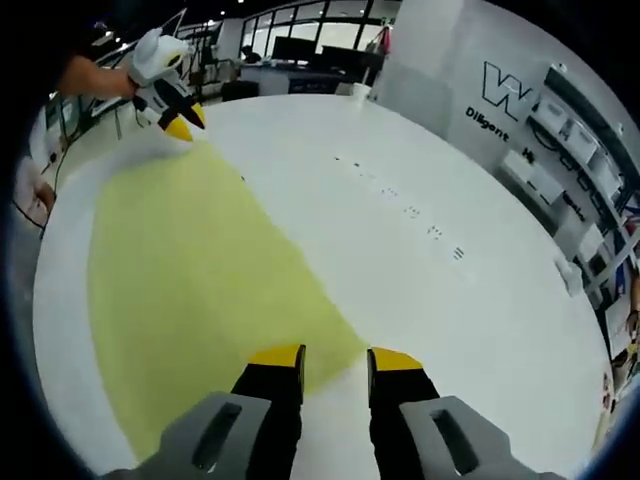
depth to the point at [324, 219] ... 23 centimeters
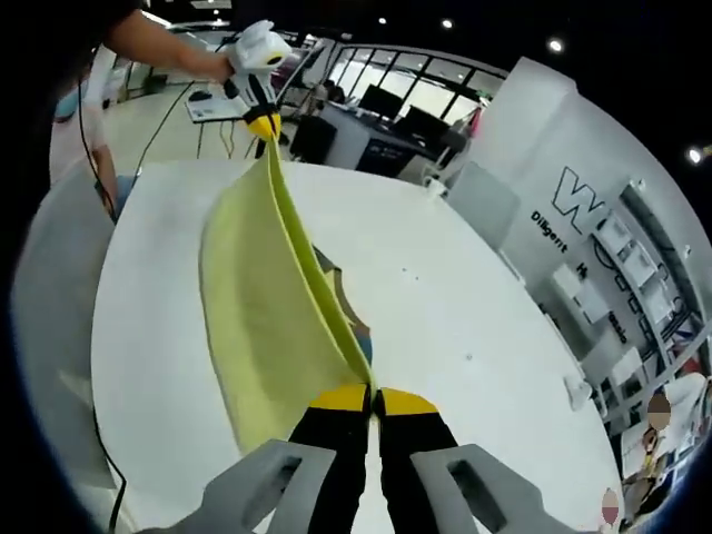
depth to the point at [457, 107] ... 278 centimeters
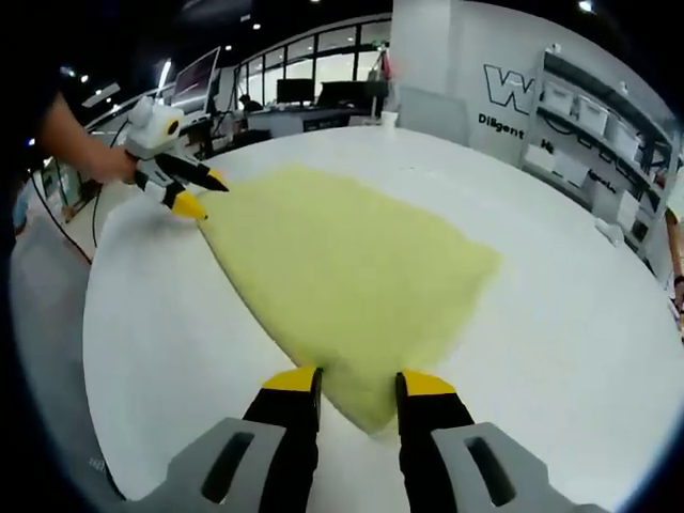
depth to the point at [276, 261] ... 19 centimeters
